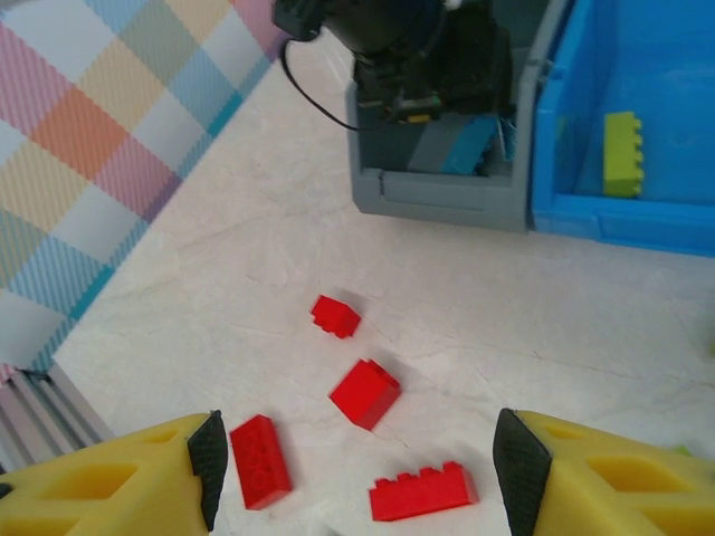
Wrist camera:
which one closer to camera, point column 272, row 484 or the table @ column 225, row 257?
point column 272, row 484
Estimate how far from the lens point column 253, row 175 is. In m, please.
0.564 m
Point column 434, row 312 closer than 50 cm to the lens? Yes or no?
yes
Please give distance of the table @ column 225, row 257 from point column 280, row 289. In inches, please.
4.1 in
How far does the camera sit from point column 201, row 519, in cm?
8.0 cm
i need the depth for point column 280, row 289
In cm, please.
44.7 cm
